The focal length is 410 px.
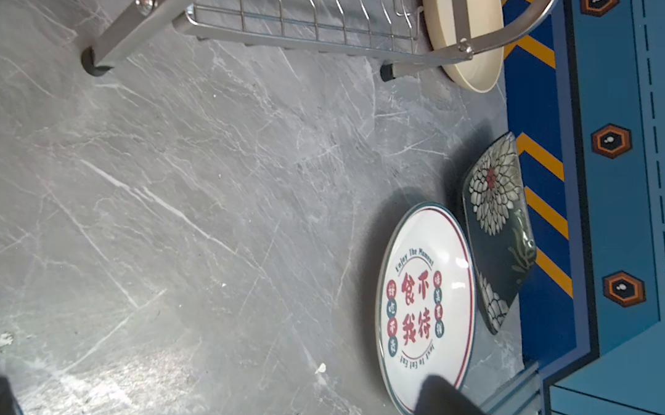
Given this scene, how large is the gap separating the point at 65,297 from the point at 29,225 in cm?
4.1

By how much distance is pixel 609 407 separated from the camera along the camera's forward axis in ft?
2.490

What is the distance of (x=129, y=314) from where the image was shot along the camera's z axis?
0.225m

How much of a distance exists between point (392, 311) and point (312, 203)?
151 mm

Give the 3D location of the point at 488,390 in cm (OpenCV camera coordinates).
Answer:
(18.7, 21.9, 64.2)

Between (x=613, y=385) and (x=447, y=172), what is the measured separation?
1.367 ft

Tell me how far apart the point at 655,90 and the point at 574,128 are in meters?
0.095

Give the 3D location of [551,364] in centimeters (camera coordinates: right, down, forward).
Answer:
(32.1, 22.3, 79.4)

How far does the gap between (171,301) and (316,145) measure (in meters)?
0.176

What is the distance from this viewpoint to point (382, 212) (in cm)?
44.5

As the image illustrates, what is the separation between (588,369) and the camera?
76.9 centimetres

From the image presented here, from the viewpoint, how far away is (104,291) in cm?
21.2

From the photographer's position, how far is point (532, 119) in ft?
2.556

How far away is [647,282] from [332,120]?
0.562m

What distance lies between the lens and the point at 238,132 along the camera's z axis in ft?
0.952

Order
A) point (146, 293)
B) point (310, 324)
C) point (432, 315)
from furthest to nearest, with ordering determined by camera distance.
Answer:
1. point (432, 315)
2. point (310, 324)
3. point (146, 293)

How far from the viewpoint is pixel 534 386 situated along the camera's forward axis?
77.2 centimetres

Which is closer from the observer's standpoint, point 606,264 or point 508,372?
point 508,372

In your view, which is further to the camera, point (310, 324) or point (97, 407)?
point (310, 324)

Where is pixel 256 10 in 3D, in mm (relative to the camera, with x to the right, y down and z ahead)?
(-59, -141, 304)

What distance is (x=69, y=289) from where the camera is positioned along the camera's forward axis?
19.7 centimetres

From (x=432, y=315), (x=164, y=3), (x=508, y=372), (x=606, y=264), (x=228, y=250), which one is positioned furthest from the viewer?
(x=606, y=264)

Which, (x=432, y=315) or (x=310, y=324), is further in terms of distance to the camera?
(x=432, y=315)
